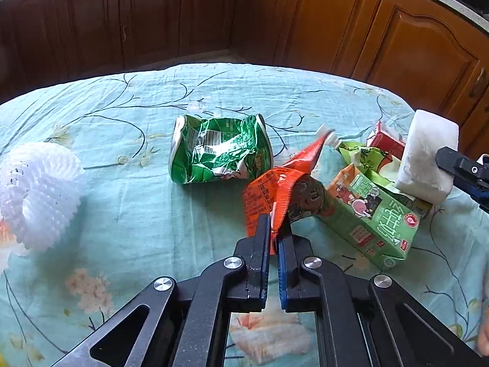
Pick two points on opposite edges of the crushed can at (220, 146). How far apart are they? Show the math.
Physical size: about 6.9 cm
Edge pixels: (170, 150), (269, 143)
Size in pixels = sqrt((269 - 170)^2 + (150 - 143)^2) = 99 px
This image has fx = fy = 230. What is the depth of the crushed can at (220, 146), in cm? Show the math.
Distance from the camera = focal length * physical size / size in pixels = 230 * 6.9 / 99 = 16.0 cm
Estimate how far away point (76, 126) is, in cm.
18.3
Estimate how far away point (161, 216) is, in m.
0.15
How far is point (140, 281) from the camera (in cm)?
11.4
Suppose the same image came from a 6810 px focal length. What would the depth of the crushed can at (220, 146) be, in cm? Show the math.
Distance from the camera = focal length * physical size / size in pixels = 6810 * 6.9 / 99 = 474.6 cm
